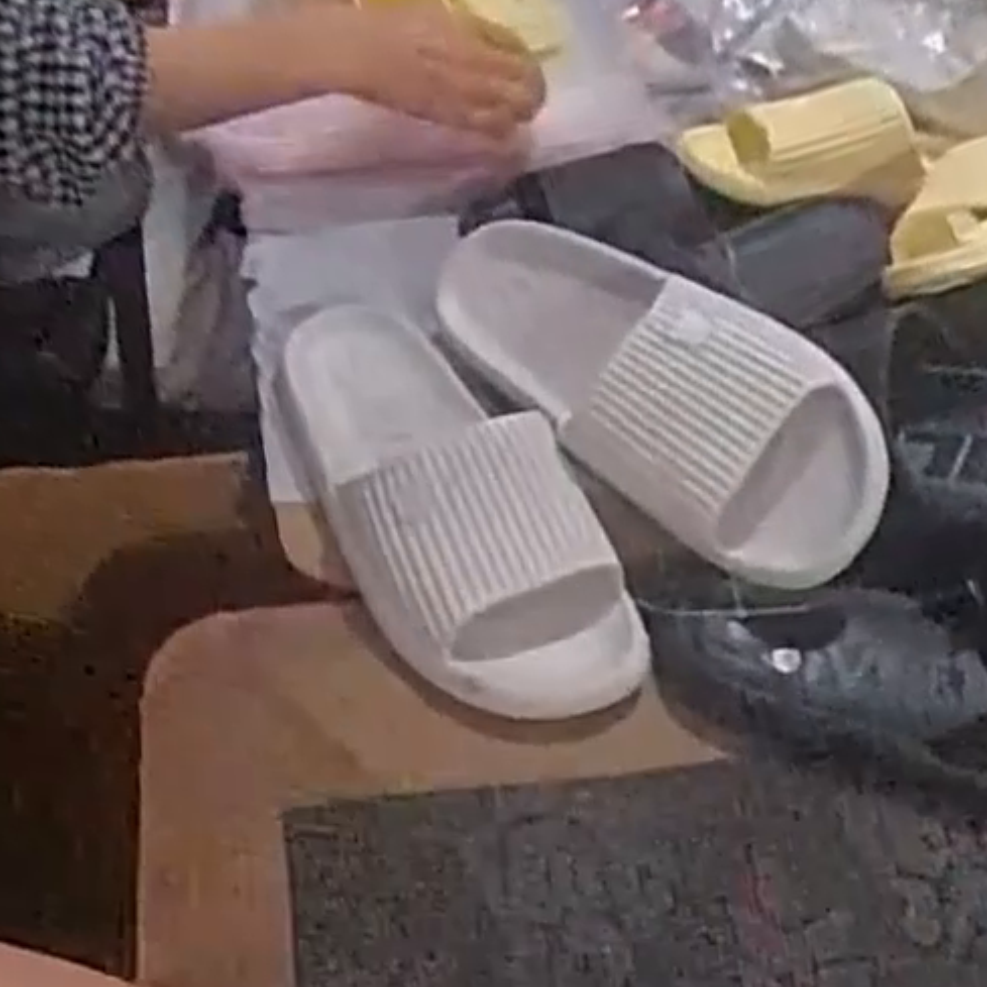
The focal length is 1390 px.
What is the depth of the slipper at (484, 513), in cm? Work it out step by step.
Edges: (354, 306), (560, 719)
Actual size parallel to the image plane ≈ 23.6 cm
Size in pixels = √((560 - 354)² + (719 - 306)²) = 462 px
Distance = focal length × actual size / size in pixels = 1390 × 23.6 / 462 = 71.0 cm
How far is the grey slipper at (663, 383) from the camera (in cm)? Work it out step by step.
Edges: (475, 229), (868, 543)
Actual size parallel to the image plane ≈ 25.7 cm
Size in pixels = √((868 - 475)² + (543 - 229)²) = 503 px
Distance = focal length × actual size / size in pixels = 1390 × 25.7 / 503 = 71.0 cm
